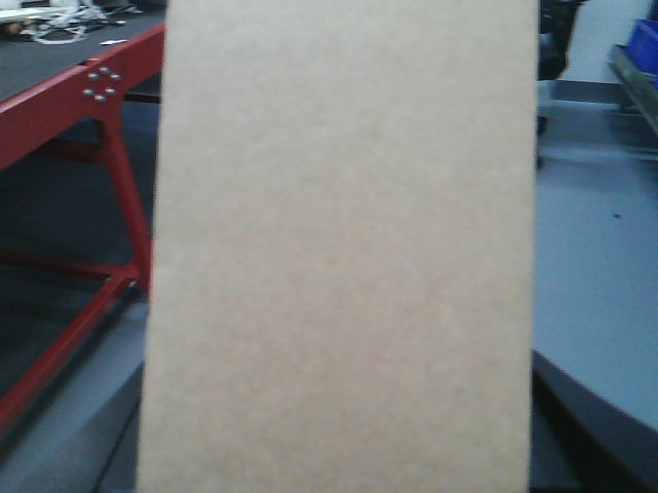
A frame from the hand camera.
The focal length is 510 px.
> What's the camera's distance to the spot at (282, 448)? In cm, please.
7.2 cm
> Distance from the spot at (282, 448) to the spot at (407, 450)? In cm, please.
1.8 cm
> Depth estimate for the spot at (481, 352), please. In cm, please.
7.3 cm
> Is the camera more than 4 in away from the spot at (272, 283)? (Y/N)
N
